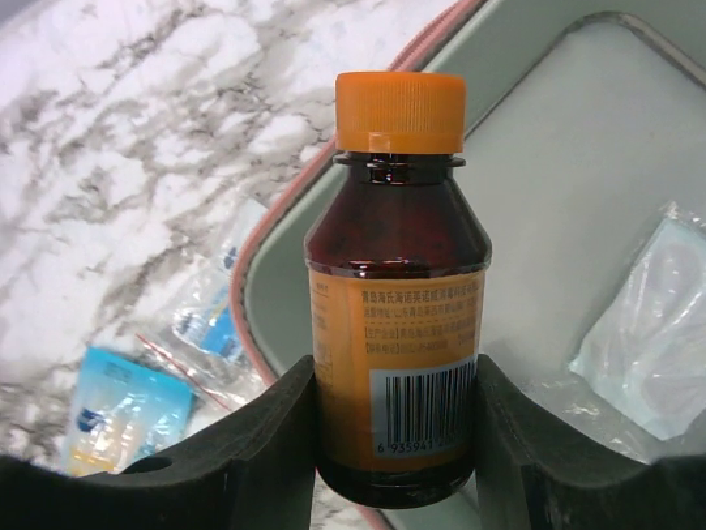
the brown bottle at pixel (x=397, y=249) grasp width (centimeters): 3.8
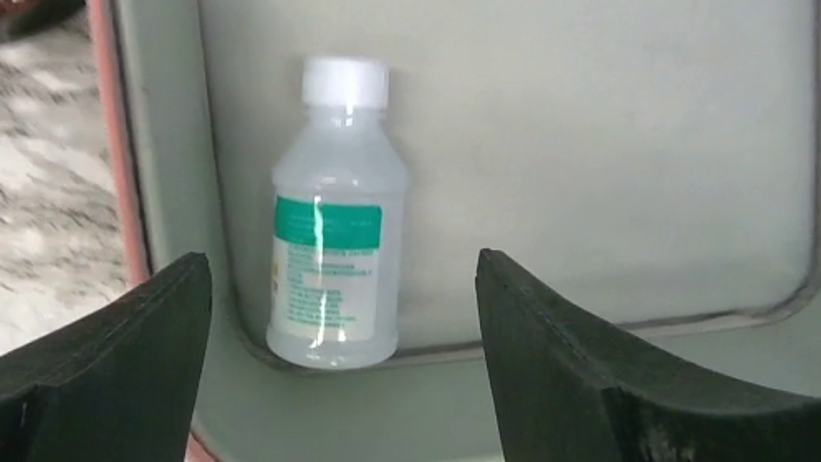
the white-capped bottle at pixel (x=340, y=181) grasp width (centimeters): 4.1
